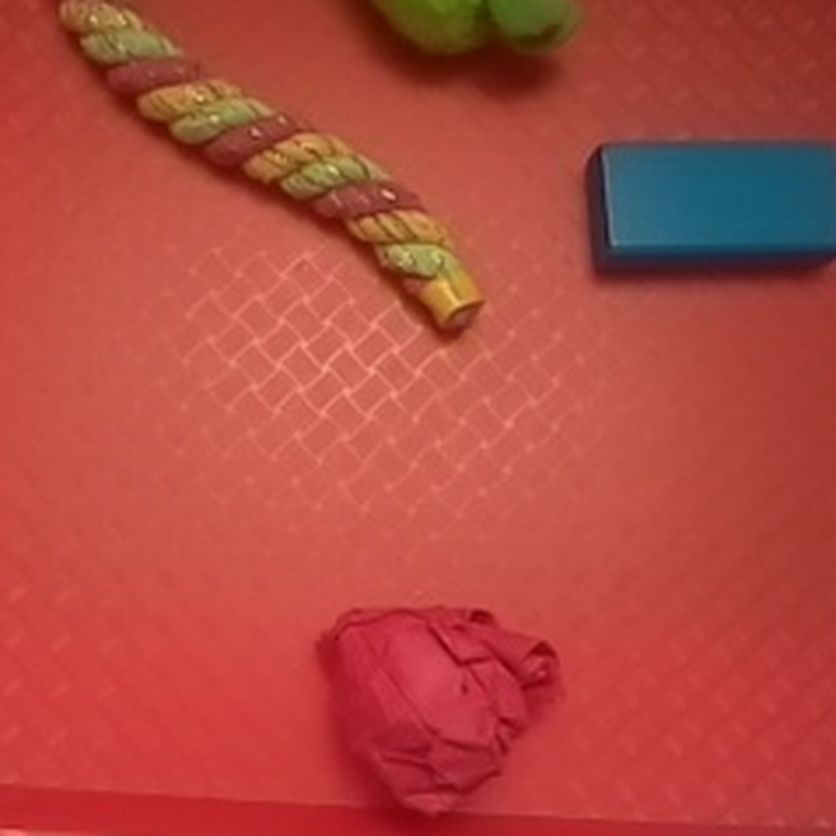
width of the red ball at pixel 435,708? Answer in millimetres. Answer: 46 millimetres
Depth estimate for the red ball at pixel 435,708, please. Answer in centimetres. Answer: 25.4 centimetres
